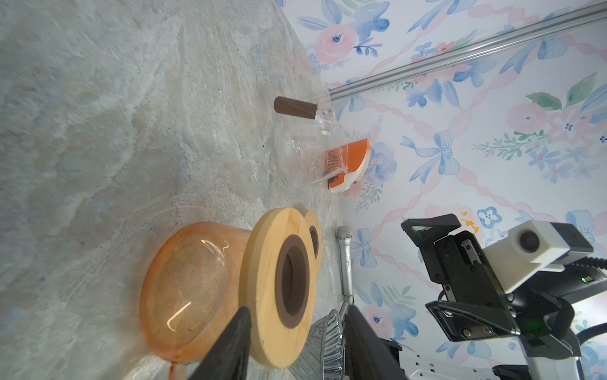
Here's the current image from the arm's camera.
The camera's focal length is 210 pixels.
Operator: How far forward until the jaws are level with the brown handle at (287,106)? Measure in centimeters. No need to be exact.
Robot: 27 cm
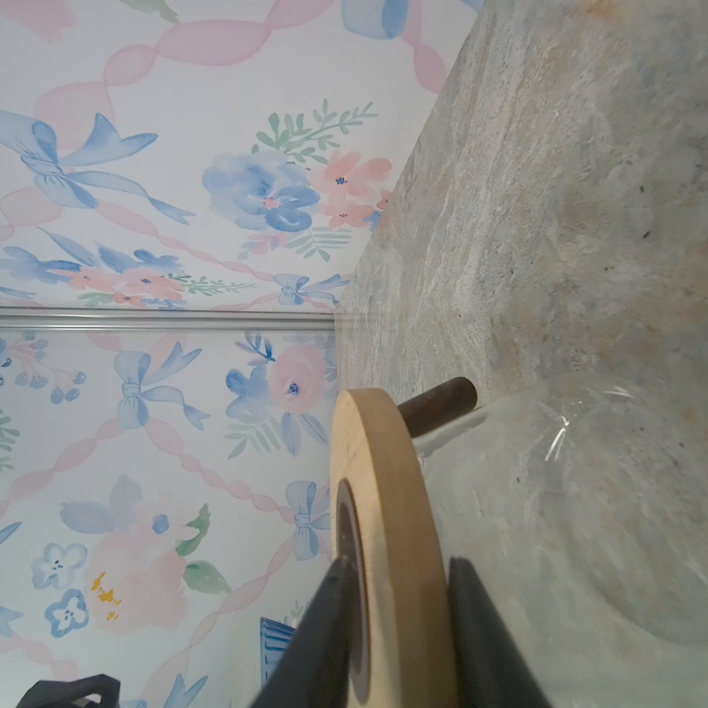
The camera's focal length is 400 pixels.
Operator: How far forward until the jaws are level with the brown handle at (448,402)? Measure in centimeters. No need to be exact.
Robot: 13 cm
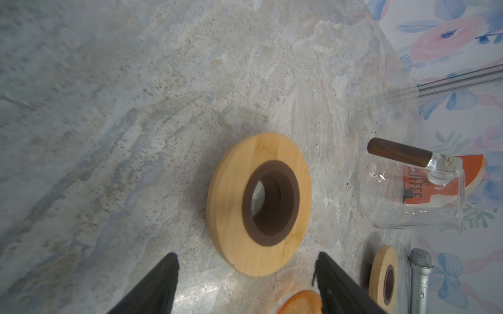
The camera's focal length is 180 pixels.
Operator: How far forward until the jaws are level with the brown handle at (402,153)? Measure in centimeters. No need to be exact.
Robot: 14 cm
